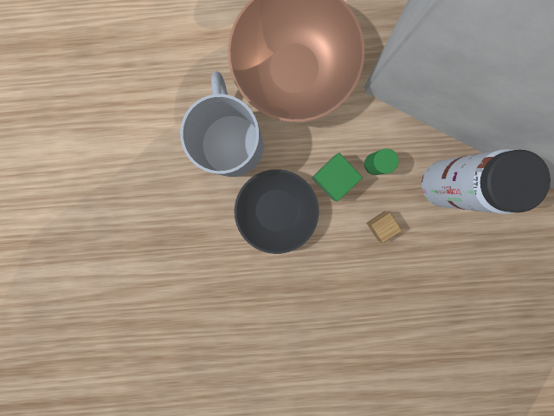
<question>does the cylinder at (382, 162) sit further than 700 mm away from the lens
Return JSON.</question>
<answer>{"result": false}</answer>
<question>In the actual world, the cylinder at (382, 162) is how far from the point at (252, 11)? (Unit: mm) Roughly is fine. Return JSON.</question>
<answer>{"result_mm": 239}</answer>
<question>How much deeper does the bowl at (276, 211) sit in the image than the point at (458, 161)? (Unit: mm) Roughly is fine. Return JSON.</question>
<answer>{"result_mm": 79}</answer>
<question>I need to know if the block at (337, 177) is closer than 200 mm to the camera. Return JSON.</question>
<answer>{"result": false}</answer>
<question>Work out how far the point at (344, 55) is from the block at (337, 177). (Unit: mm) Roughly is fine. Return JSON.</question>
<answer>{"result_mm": 156}</answer>
